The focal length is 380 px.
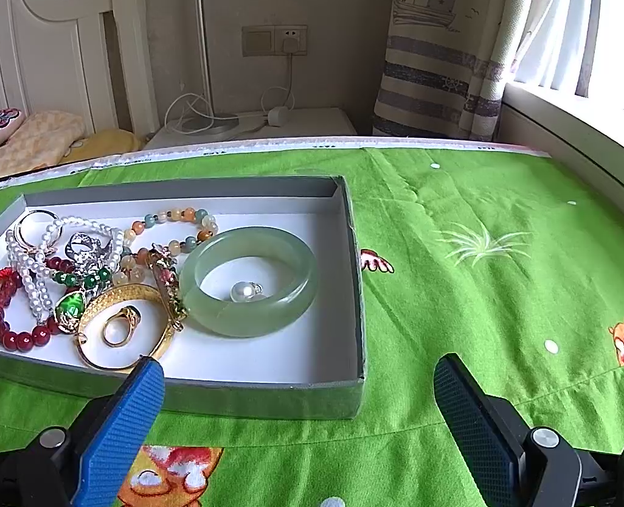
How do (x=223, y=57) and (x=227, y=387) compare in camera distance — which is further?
(x=223, y=57)

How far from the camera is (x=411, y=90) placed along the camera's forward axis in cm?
68.5

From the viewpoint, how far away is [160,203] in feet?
0.90

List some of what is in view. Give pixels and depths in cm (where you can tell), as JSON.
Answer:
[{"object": "gold bangle", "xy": [124, 325]}, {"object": "shallow grey box", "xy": [354, 286], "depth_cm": 18.4}, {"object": "mixed-colour bead bracelet", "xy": [175, 228]}, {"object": "pale green jade bangle", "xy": [249, 280]}]

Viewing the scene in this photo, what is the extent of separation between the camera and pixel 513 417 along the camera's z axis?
74 mm

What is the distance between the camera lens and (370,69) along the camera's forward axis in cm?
95.4

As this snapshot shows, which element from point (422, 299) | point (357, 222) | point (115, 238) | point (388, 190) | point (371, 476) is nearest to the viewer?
point (371, 476)

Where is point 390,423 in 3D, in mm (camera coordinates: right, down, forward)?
(34, 73, 148)

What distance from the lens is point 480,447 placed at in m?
0.07

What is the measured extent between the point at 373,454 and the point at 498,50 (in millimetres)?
523

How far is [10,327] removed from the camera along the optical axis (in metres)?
0.17

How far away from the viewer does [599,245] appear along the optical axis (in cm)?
25.3

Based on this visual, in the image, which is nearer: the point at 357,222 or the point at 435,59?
the point at 357,222

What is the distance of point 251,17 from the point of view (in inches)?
33.21

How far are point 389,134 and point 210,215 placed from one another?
57.8 cm

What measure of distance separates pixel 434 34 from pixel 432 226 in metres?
0.55

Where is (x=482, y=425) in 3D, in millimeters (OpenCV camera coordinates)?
(41, 41, 76)

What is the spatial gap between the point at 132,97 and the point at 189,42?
0.22 metres
